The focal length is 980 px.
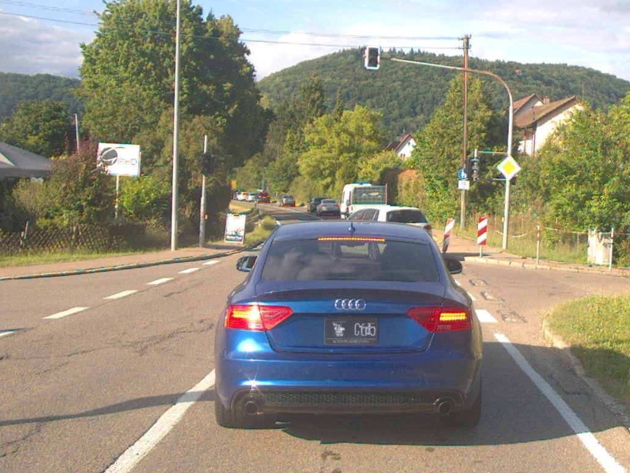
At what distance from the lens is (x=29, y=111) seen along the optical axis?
169 ft

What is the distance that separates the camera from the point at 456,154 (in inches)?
2115

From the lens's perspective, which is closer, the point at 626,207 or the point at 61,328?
the point at 61,328

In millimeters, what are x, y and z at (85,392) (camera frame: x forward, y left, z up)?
(8366, 1863, -1212)

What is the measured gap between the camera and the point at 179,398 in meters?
7.90

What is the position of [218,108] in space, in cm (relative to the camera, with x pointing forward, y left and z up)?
(7267, 699, 884)

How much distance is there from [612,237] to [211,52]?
160ft

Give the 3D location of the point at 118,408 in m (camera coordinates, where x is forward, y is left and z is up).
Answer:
(7.68, 1.46, -1.23)

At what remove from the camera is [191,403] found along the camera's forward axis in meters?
7.71

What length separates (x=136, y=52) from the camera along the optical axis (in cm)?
7065

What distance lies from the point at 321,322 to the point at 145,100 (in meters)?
65.6

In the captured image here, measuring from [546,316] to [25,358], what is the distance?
6502mm

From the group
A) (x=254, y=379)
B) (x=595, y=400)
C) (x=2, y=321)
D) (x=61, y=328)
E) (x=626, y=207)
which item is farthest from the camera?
(x=626, y=207)

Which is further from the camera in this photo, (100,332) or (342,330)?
(100,332)

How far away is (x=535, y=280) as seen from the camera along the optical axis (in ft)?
71.5

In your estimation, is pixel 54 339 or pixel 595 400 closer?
pixel 595 400

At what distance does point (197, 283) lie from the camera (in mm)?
20530

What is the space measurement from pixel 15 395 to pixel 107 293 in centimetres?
1036

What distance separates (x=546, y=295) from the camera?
17.6 metres

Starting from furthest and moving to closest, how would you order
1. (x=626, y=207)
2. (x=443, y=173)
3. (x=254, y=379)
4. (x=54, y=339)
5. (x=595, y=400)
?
(x=443, y=173) → (x=626, y=207) → (x=54, y=339) → (x=595, y=400) → (x=254, y=379)

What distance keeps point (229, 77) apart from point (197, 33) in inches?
159

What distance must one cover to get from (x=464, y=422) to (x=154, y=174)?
145ft

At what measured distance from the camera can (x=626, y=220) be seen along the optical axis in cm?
2825
